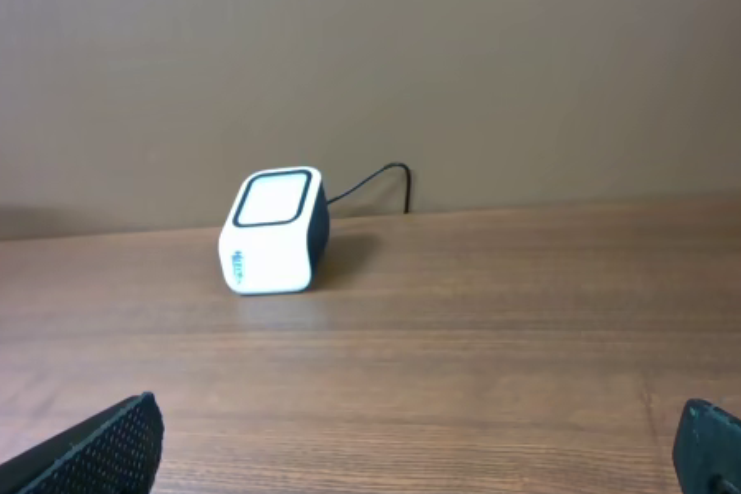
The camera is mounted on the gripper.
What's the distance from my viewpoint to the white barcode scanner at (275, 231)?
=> Depth: 500 millimetres.
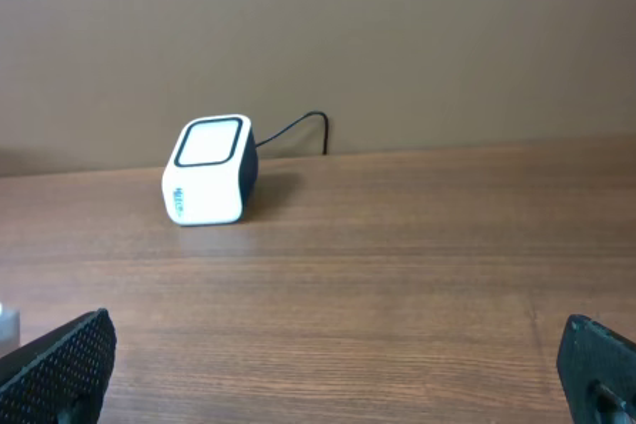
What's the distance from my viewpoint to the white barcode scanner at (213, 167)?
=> Depth: 503 millimetres.
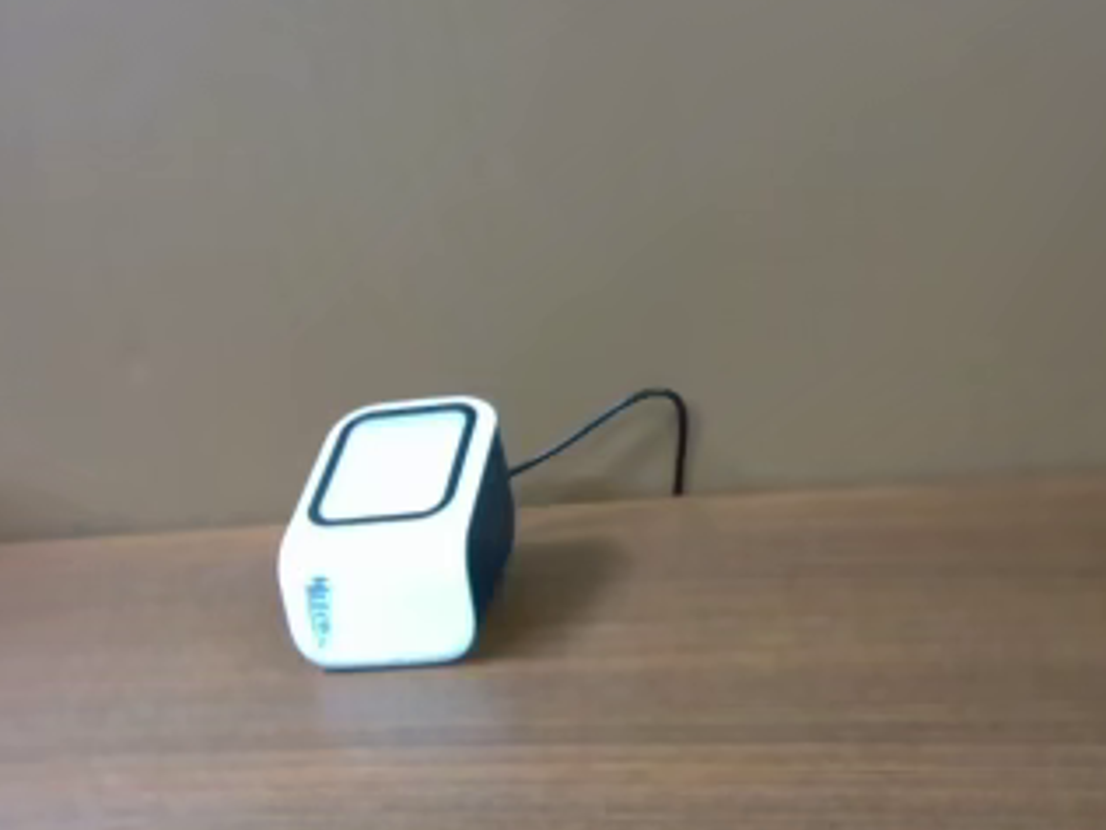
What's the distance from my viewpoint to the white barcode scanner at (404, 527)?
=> Depth: 503 millimetres.
